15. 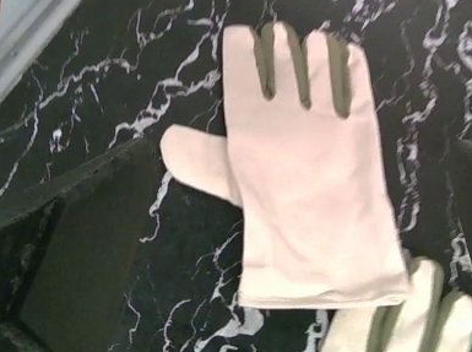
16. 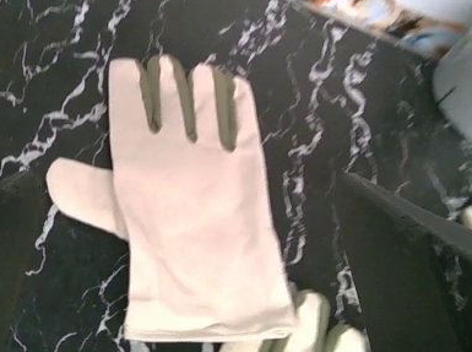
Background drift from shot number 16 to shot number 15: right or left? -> right
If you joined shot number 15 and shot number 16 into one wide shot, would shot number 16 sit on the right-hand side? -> yes
